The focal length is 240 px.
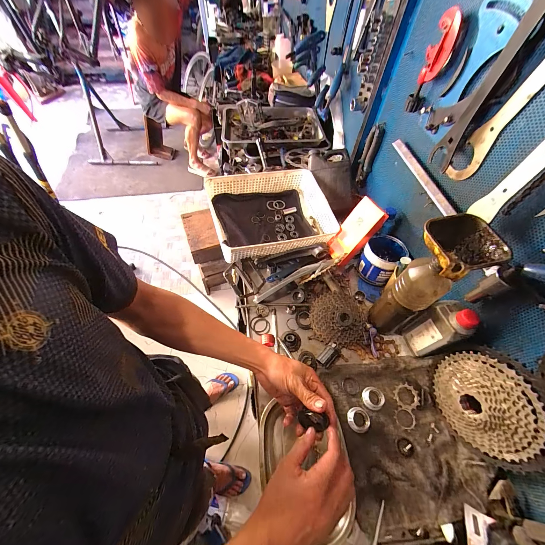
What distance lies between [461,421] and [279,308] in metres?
0.413

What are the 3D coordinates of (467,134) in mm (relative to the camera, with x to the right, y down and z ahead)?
(340, -240, 416)

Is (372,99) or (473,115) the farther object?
(372,99)

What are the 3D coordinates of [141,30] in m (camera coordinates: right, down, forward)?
(-0.824, -1.521, 1.505)

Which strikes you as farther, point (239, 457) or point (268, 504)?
point (239, 457)

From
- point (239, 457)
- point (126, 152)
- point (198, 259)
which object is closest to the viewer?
point (239, 457)

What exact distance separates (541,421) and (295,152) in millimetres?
916

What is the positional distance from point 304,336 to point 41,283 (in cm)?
48.7

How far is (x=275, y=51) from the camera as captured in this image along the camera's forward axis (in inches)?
50.89

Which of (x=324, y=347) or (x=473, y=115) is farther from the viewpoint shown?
(x=324, y=347)

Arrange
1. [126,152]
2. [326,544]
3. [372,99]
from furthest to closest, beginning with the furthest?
[126,152], [372,99], [326,544]

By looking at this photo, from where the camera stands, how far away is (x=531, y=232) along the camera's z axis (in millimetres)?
346

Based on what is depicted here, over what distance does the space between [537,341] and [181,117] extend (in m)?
2.245

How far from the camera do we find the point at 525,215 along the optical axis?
34.8 centimetres

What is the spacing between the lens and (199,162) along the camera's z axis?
7.080 ft

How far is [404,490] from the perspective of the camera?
0.422 metres

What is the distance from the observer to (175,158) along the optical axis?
2.236 meters

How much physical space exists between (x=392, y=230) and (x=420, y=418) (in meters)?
0.427

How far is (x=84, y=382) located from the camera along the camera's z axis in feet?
0.704

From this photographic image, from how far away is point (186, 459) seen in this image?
0.379m

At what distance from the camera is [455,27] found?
397mm

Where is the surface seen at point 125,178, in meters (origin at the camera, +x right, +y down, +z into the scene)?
(-1.307, -0.835, 2.128)

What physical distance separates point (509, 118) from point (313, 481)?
57.4 centimetres
